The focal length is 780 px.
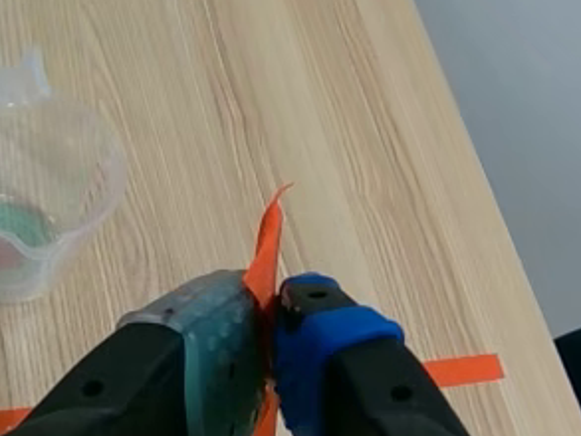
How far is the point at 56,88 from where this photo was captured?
51.9cm

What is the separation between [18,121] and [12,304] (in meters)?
0.123

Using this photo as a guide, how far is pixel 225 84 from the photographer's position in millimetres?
583

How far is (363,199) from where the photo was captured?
0.584 metres

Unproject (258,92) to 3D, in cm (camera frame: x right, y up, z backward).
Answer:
(-2.3, 9.3, -59.5)

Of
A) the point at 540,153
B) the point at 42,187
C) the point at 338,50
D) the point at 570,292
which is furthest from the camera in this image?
the point at 570,292

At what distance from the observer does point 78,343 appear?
0.434m

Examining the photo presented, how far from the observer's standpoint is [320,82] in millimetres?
629

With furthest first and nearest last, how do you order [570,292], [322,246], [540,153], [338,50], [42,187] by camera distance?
[570,292]
[540,153]
[338,50]
[322,246]
[42,187]

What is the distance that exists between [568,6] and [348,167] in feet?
1.610

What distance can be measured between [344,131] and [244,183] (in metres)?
0.109

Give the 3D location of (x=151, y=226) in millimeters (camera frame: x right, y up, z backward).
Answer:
(-86, -6, -493)

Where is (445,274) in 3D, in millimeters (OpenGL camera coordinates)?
(117, -43, -578)

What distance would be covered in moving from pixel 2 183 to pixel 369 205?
25.4 centimetres

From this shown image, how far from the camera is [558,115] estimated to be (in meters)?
1.032

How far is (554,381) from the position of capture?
0.569 metres

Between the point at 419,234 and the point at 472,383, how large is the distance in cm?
12.1

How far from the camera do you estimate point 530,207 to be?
115.7 cm

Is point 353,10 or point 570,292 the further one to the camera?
point 570,292

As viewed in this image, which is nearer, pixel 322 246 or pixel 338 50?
pixel 322 246

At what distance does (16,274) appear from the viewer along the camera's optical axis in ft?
1.296

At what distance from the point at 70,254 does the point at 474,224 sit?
0.343m

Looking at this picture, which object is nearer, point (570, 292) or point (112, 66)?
point (112, 66)
